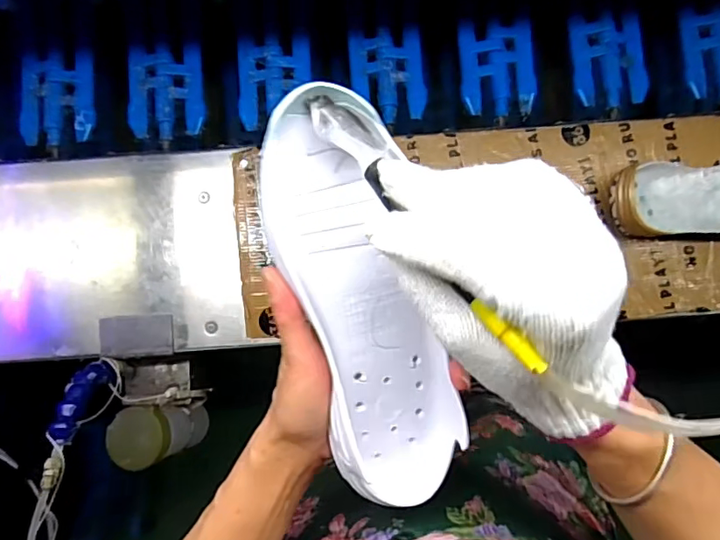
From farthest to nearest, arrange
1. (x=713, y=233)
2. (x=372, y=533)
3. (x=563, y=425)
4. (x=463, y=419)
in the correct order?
(x=713, y=233)
(x=372, y=533)
(x=463, y=419)
(x=563, y=425)

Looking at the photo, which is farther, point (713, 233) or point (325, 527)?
point (713, 233)

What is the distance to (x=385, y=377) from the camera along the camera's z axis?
0.319 meters

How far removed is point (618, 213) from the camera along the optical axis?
1.873 ft

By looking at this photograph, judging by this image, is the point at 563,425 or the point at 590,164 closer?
the point at 563,425

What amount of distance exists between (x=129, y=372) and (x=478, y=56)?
60.4 cm

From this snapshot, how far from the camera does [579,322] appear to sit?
0.195 metres

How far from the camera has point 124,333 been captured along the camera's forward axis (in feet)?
2.021

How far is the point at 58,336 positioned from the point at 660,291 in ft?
2.346

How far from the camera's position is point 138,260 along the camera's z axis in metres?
0.622

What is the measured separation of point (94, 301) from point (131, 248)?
3.04 inches

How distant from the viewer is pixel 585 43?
0.666m

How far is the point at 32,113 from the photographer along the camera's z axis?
0.669 metres

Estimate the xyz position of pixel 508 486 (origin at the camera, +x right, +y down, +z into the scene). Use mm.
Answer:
(115, 167, 407)

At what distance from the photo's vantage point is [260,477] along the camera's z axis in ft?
1.050

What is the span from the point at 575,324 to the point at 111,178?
22.92 inches

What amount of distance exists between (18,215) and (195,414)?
328 millimetres

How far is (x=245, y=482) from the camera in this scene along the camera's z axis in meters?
0.322

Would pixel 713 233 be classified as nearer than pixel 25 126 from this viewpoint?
Yes

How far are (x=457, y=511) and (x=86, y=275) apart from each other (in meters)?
0.498

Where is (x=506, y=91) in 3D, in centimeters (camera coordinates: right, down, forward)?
(18.6, -22.6, 66.1)

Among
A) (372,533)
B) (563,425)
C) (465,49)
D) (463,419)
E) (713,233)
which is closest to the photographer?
(563,425)

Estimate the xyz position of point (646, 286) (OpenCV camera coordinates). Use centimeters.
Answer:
(33.9, 2.0, 62.3)
